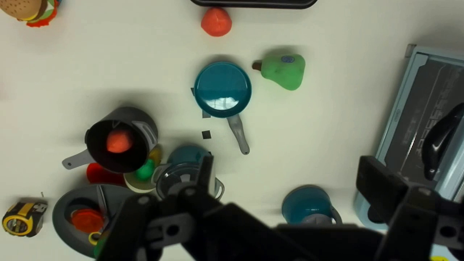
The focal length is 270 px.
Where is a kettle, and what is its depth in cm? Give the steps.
Pixel: (305, 203)
Opposite edges: (282, 204), (331, 204)
Apparent size = 331 - 282 = 49 px
True size ≈ 11.5 cm
Depth = focal length · true size / apparent size = 270 · 11.5 / 49 = 63.4 cm
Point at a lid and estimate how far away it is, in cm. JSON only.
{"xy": [175, 175], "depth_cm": 51.4}
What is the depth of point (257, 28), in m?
0.497
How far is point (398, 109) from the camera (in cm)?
54.6
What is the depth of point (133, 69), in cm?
51.2
